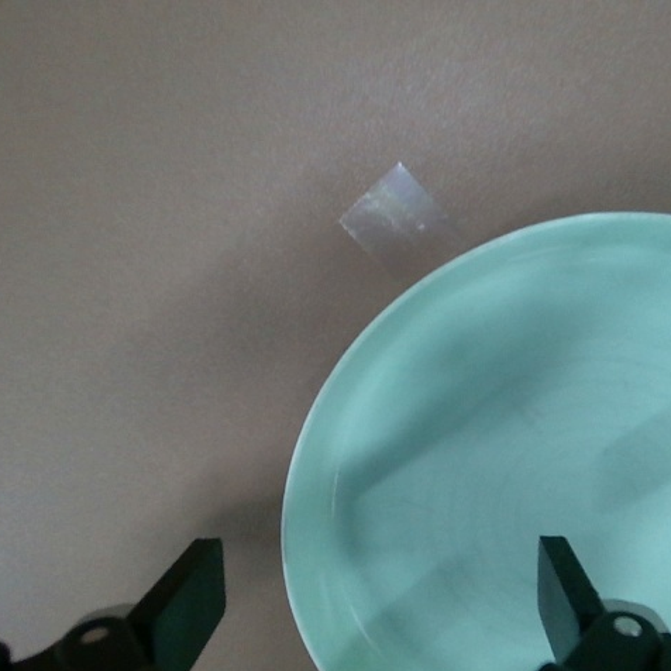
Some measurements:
To center the pale green plate at (x=592, y=464) on the tool axis, the gripper moves 6.1 centimeters to the right and 2.8 centimeters up.
